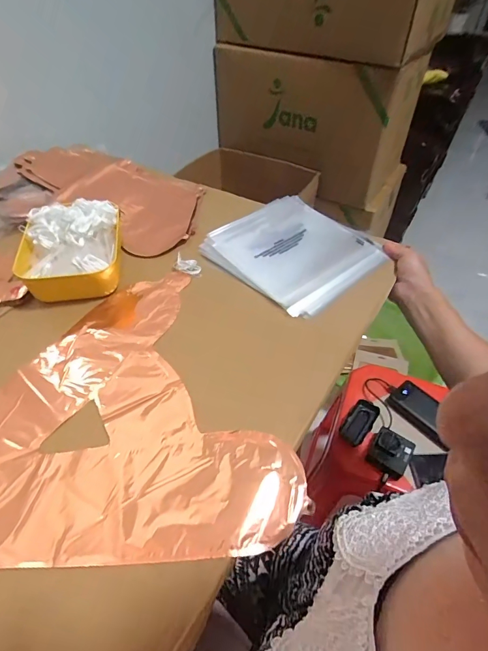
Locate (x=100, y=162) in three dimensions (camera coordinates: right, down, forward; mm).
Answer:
(-310, -352, 790)

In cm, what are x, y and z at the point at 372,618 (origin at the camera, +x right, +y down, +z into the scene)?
(7.4, 17.0, 21.2)

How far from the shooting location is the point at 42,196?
0.692 metres

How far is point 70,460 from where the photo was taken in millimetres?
385

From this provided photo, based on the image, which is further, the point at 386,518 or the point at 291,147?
the point at 291,147

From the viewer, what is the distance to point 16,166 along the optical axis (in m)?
0.765

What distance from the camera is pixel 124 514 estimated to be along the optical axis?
13.73 inches

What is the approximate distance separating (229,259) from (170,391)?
24.9 centimetres

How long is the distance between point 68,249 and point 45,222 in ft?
0.194

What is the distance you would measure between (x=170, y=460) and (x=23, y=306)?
1.087 feet

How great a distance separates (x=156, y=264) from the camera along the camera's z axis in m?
0.623

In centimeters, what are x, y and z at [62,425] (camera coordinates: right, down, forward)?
(-20.6, 11.4, 41.6)

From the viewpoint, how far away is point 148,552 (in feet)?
1.076

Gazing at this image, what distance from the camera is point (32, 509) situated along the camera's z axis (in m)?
0.350

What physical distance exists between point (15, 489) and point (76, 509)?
0.070 meters

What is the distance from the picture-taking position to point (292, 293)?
54.4 centimetres

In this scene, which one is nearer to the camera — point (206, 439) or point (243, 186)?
point (206, 439)

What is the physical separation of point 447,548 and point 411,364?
1319 mm

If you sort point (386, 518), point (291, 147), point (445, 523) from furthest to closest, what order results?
1. point (291, 147)
2. point (386, 518)
3. point (445, 523)

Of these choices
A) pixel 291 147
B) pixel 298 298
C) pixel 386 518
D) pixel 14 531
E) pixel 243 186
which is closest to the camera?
pixel 386 518

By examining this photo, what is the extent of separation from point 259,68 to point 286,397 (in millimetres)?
1197

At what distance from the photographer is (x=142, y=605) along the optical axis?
11.93 inches

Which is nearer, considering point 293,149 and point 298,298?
point 298,298
